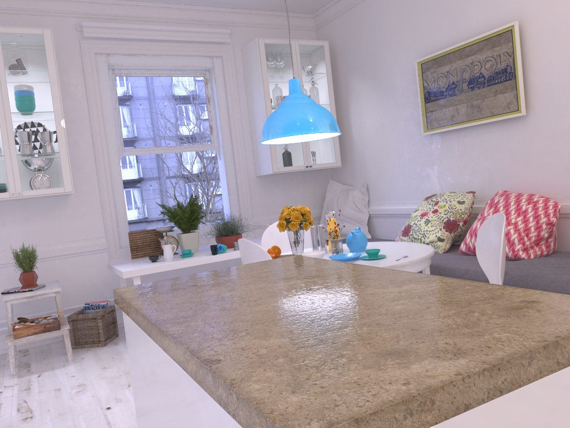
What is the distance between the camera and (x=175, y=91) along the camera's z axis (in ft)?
16.1

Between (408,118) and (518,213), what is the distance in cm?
155

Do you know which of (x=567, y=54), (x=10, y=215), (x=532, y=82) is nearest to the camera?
(x=567, y=54)

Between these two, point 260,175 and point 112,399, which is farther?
point 260,175

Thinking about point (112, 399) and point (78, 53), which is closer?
point (112, 399)

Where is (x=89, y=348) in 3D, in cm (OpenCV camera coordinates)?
(-155, 106, 392)

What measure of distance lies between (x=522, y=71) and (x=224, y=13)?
116 inches

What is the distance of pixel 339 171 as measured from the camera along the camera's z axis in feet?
17.9

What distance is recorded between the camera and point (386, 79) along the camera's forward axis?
4.60 metres

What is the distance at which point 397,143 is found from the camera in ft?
15.0

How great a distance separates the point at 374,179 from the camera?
493 cm

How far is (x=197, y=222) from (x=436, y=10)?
261 centimetres

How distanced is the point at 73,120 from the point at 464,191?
11.1ft

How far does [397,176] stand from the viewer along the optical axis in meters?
4.63

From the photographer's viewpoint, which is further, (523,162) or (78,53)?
(78,53)

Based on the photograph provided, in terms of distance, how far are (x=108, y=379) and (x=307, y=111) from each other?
214cm

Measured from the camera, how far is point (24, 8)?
13.6 feet

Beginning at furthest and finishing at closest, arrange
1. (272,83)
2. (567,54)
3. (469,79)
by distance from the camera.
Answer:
(272,83)
(469,79)
(567,54)

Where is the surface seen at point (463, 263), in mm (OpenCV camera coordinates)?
(1139, 318, 3152)

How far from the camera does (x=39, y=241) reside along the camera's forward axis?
13.8ft

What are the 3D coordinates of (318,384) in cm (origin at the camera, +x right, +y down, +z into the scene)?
(4, 22, 63)

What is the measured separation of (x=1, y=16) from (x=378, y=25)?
10.7 feet

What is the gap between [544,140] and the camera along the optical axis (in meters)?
3.30
